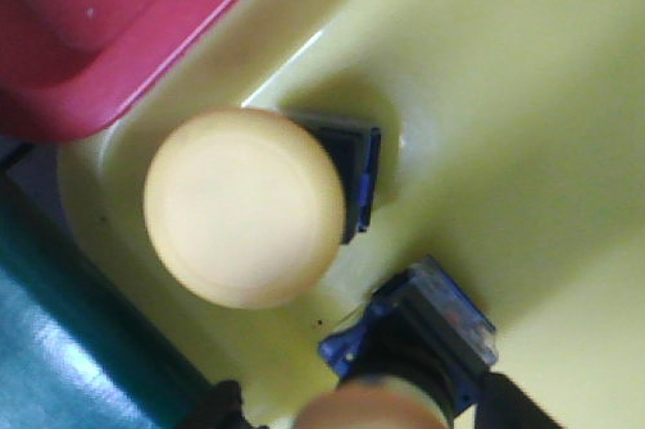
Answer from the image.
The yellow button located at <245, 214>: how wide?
0.039 meters
